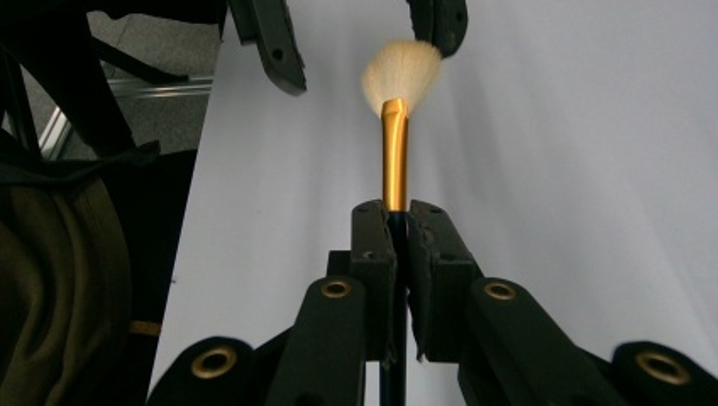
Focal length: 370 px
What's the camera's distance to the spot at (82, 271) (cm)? It's about 28.0 cm away.
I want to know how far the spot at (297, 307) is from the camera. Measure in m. It's roughly 0.186 m from the lens.
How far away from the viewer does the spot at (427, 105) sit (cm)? Maybe 25.2 cm.
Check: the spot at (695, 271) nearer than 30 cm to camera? Yes.
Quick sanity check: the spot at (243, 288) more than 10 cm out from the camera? Yes.
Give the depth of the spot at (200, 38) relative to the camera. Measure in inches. About 51.2 in from the camera.
